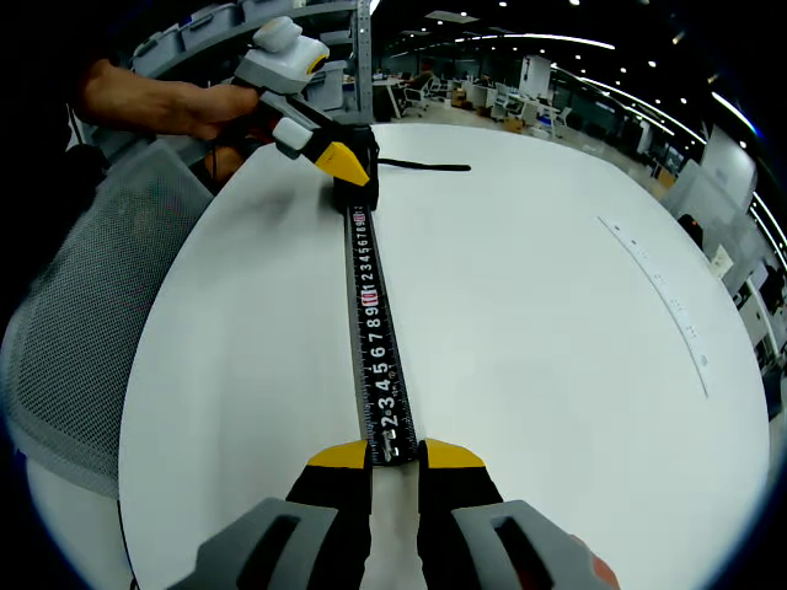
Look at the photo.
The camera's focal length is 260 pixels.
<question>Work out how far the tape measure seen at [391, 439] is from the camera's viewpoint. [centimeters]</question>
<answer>11.2</answer>
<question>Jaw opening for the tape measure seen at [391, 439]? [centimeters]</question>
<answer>2.4</answer>
